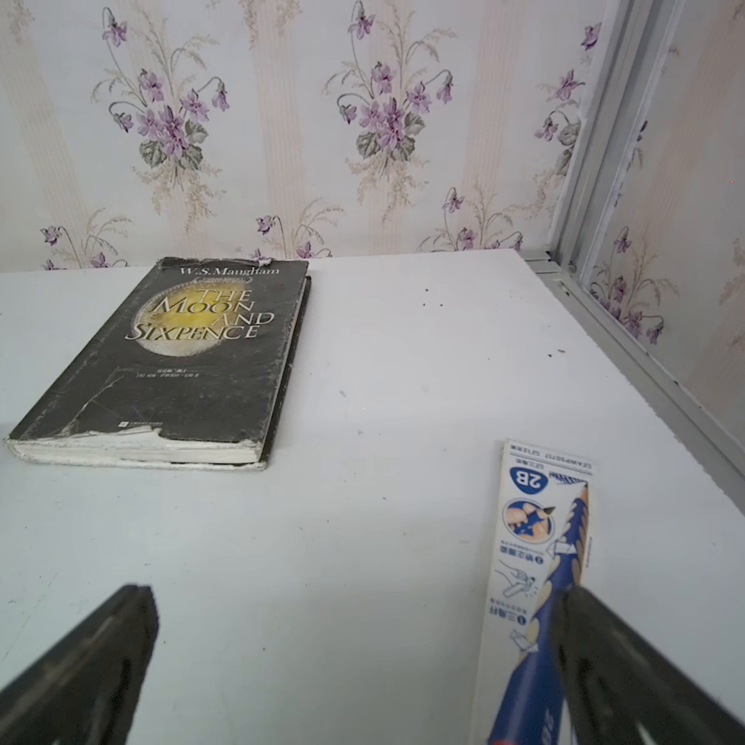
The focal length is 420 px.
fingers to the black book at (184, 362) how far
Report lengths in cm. 22.8 centimeters.
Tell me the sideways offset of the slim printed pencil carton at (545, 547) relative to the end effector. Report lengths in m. 0.089 meters right.
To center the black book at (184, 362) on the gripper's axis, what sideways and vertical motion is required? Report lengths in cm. 11.2 centimeters left; 3.6 centimeters down.
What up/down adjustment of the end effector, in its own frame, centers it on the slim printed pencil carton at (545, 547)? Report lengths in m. 0.063 meters down.
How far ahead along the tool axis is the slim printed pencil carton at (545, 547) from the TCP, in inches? 2.9 inches.
